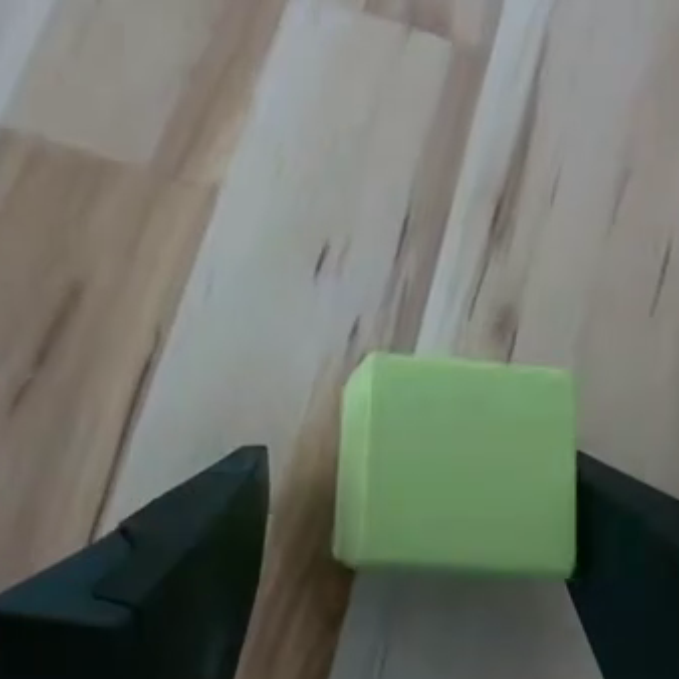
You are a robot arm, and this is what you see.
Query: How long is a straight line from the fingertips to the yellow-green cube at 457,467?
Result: about 22 mm
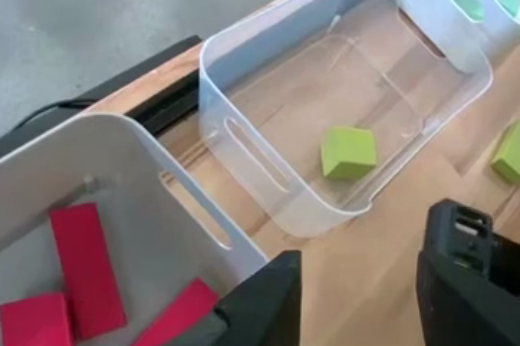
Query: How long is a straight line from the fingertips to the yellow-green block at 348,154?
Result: about 228 mm
